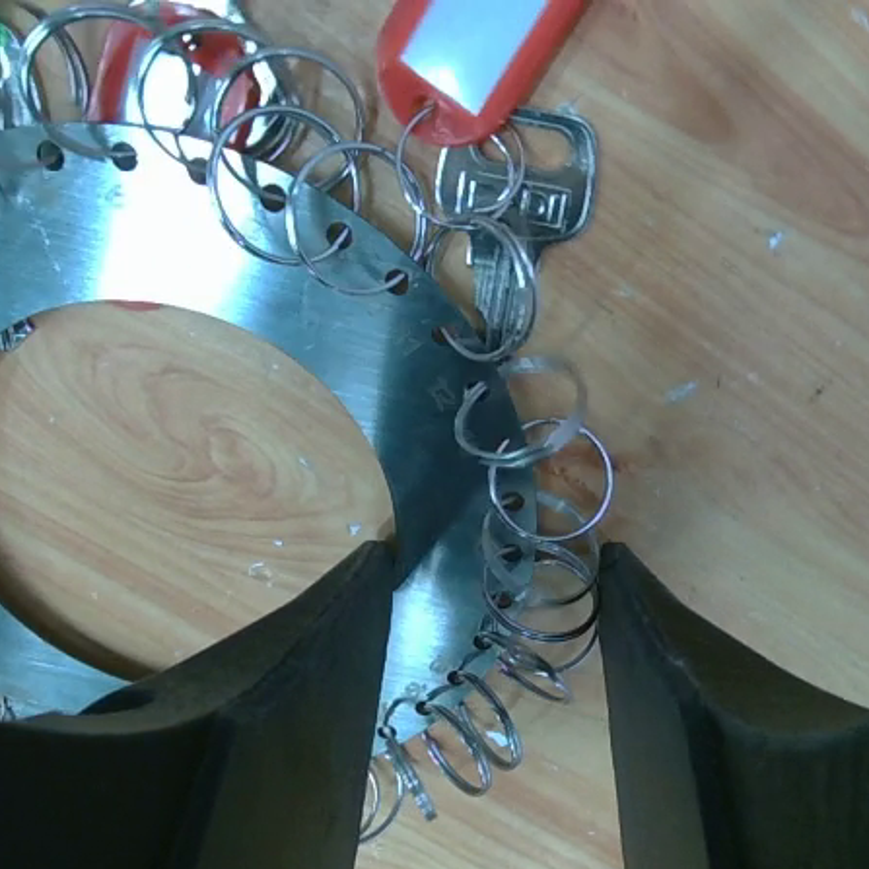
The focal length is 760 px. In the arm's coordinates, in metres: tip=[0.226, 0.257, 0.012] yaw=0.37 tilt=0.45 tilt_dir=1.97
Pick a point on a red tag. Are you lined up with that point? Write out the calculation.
Red tag: at (461, 57)
Going straight down, the gripper lands at: (494, 561)
Offset right in the picture ≈ -0.004 m
Offset up in the picture ≈ 0.087 m
Picture right, in the arm's axes = (cos(yaw), sin(yaw)) = (cos(0.37), sin(0.37)) = (0.932, 0.362)
Picture up, in the arm's axes = (-sin(yaw), cos(yaw)) = (-0.362, 0.932)
Move = offset right × picture right + offset up × picture up = -0.004 × (0.932, 0.362) + 0.087 × (-0.362, 0.932) = (-0.035, 0.080) m
Target = tip + move = (0.226, 0.257) + (-0.035, 0.080) = (0.191, 0.337) m
Length of the move = √((-0.035)² + 0.080²) = 0.087 m
Lined up (within 0.02 m)? 0.087 ≥ 0.02, so no
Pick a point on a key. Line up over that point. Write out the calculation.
Key: at (553, 208)
Going straight down, the gripper lands at: (494, 561)
Offset right in the picture ≈ 0.010 m
Offset up in the picture ≈ 0.066 m
Picture right, in the arm's axes = (cos(yaw), sin(yaw)) = (cos(0.37), sin(0.37)) = (0.932, 0.362)
Picture up, in the arm's axes = (-sin(yaw), cos(yaw)) = (-0.362, 0.932)
Move = offset right × picture right + offset up × picture up = 0.010 × (0.932, 0.362) + 0.066 × (-0.362, 0.932) = (-0.015, 0.065) m
Target = tip + move = (0.226, 0.257) + (-0.015, 0.065) = (0.211, 0.322) m
Length of the move = √((-0.015)² + 0.065²) = 0.067 m
Lined up before moving (within 0.02 m)? 0.067 ≥ 0.02, so no
